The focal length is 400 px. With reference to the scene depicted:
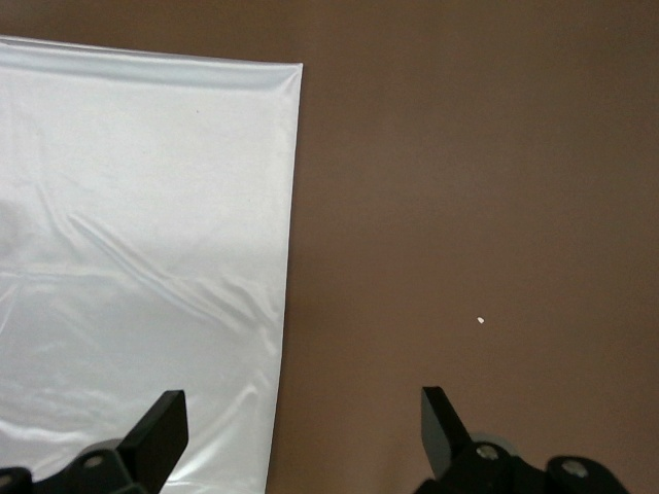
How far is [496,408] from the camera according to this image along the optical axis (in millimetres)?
592

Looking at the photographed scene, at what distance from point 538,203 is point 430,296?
7.81 inches

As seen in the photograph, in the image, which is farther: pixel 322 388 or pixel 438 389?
pixel 322 388

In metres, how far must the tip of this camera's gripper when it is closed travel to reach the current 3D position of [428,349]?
0.462

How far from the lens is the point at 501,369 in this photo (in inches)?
23.18

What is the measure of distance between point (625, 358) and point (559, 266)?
0.576 feet

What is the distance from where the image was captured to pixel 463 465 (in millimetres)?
99

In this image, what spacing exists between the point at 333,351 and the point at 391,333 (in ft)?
0.299

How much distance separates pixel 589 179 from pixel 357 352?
0.413 meters

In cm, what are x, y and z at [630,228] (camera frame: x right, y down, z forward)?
(42.9, -2.8, 56.6)

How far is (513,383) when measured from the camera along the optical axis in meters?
0.590

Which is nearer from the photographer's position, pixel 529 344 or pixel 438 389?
pixel 438 389

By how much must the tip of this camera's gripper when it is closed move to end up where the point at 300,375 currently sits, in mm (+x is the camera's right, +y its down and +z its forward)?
(-38, 132, 439)

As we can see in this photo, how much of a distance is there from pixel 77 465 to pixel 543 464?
2.244ft

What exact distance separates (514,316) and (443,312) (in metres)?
0.104

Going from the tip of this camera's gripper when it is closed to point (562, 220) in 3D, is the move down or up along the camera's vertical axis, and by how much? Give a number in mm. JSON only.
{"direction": "up", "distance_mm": 99}

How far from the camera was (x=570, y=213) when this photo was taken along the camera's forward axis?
1.842 ft

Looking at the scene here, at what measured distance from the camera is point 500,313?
0.581 meters

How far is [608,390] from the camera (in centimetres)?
59.0

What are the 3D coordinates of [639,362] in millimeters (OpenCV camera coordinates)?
(458, 170, 587)

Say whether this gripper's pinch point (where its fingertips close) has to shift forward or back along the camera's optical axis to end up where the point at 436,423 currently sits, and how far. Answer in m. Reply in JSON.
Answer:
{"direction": "back", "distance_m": 0.037}

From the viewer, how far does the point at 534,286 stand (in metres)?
0.575

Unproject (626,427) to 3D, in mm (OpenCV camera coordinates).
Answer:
(443, 269, 594)

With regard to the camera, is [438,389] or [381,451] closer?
[438,389]

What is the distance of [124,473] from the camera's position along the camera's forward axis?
0.099 metres
